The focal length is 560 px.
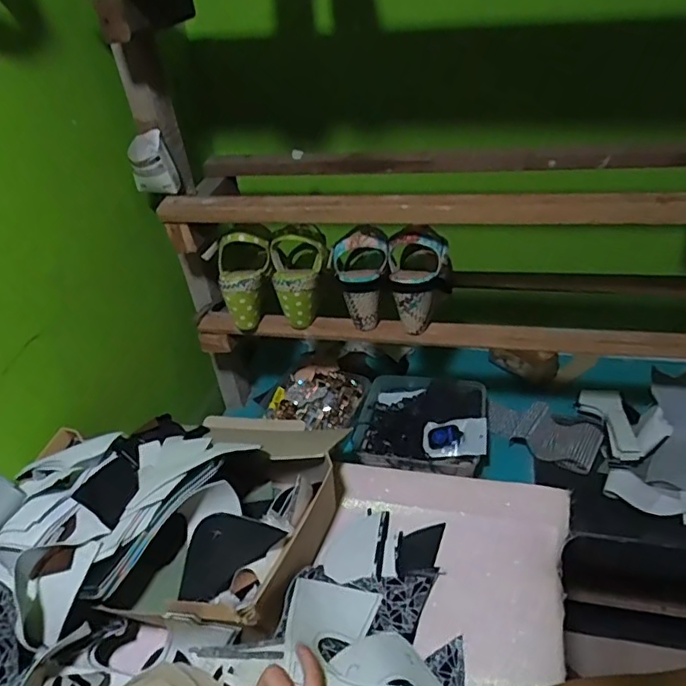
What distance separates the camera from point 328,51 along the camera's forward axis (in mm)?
983

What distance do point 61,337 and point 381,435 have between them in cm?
49.2

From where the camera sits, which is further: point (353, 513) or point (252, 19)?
point (252, 19)

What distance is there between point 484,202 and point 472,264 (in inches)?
9.64

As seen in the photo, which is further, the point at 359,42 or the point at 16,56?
the point at 359,42

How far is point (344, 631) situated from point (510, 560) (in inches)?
8.33

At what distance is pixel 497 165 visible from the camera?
2.632 feet

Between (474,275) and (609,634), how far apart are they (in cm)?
93.4

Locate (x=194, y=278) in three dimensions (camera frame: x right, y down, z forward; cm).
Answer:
(-24.7, -10.7, 93.1)

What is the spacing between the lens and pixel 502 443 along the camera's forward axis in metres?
0.944

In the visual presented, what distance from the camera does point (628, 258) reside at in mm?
947

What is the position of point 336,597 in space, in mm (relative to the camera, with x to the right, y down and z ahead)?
(-7, 270, 594)

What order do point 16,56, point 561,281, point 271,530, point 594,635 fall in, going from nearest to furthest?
1. point 271,530
2. point 16,56
3. point 561,281
4. point 594,635

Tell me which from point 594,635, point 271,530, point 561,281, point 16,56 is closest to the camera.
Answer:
point 271,530

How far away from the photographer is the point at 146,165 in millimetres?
762

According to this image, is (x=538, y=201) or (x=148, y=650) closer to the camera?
(x=148, y=650)

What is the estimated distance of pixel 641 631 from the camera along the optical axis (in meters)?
1.259

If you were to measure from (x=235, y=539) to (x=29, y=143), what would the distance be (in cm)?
51.2

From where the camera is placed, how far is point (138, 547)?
518 mm

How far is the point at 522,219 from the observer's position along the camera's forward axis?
27.53 inches

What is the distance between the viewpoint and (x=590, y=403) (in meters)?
0.960

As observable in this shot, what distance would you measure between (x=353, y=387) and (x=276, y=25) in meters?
0.643

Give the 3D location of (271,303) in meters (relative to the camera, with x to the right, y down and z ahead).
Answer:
(-0.112, -0.063, 0.878)
